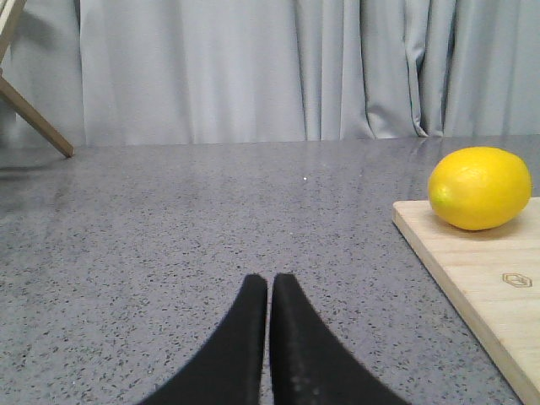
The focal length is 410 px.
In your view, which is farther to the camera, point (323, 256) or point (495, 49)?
point (495, 49)

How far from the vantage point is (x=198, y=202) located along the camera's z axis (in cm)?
46.2

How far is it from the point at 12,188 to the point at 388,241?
45.9 centimetres

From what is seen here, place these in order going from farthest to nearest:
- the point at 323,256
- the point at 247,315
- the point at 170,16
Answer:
the point at 170,16 → the point at 323,256 → the point at 247,315

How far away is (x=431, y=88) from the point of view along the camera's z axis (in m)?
0.682

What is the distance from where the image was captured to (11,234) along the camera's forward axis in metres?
0.401

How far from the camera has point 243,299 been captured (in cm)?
9.6

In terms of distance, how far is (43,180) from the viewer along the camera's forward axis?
21.74 inches

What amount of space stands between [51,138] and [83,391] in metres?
0.478

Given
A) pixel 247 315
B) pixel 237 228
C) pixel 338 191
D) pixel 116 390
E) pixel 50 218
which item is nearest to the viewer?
pixel 247 315

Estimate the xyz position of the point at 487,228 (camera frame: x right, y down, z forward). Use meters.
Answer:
(0.166, 0.033, 0.321)

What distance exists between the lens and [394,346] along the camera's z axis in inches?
9.52

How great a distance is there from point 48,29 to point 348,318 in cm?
64.4

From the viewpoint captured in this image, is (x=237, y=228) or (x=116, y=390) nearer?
(x=116, y=390)

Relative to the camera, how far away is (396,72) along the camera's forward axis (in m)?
0.669

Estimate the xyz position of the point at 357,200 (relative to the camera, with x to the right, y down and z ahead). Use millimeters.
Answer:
(95, 16, 456)

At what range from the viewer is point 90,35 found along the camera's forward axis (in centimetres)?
65.9

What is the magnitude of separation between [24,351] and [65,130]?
0.546 m

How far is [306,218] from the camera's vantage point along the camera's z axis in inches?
16.31

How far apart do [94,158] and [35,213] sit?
21.7cm

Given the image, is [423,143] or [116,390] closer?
[116,390]

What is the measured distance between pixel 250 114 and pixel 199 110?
8.8 centimetres

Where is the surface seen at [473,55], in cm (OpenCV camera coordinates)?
(32.4, -20.8, 67.0)
